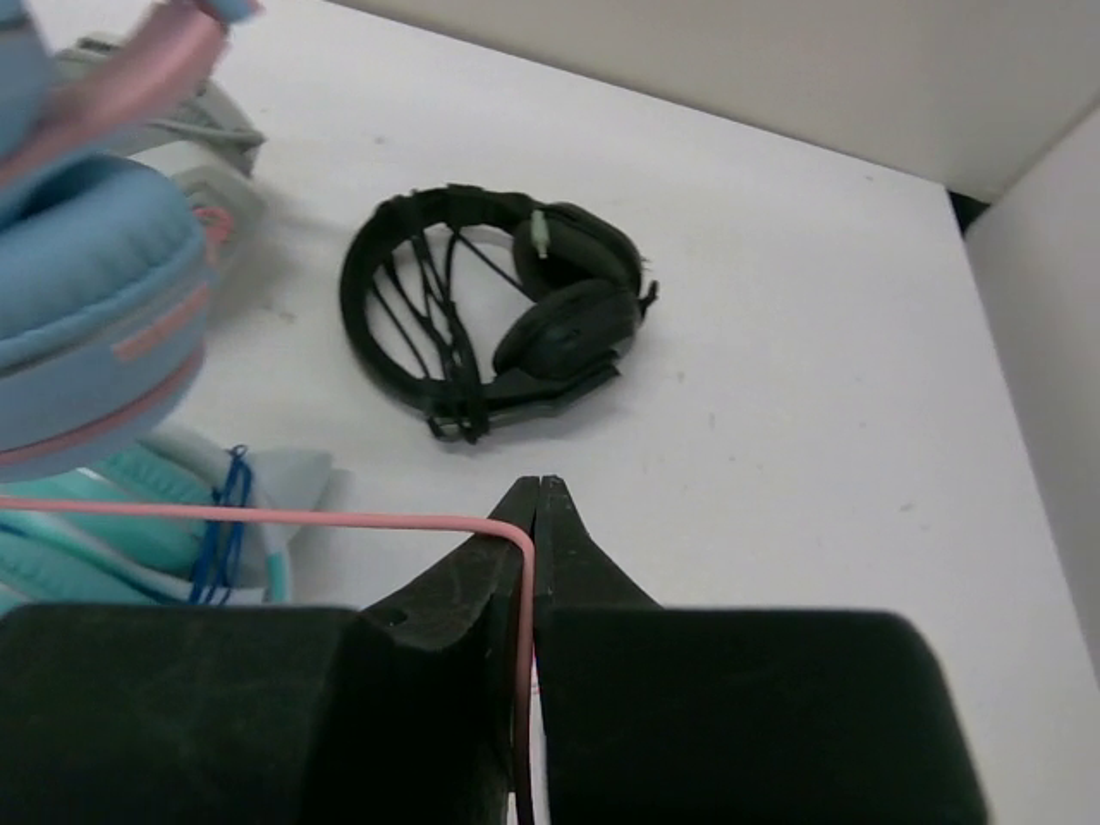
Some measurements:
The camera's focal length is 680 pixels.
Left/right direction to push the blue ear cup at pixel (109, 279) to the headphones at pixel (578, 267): right.
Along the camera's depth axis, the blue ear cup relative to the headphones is closer.
